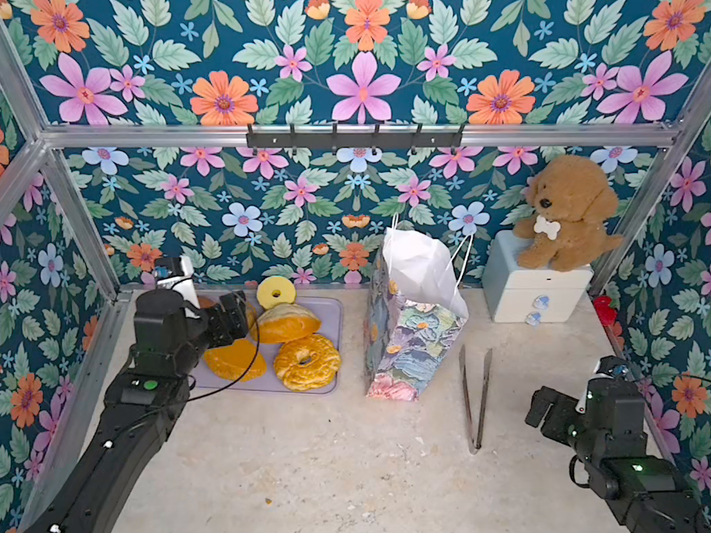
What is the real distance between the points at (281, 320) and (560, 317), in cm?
62.9
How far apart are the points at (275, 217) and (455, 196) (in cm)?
39.3
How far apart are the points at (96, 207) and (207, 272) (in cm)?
28.0
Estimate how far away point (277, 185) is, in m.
1.06
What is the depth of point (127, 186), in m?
1.05
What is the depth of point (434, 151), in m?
1.00
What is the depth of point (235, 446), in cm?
96.8
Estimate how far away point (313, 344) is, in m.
1.07
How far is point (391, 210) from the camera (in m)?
1.10
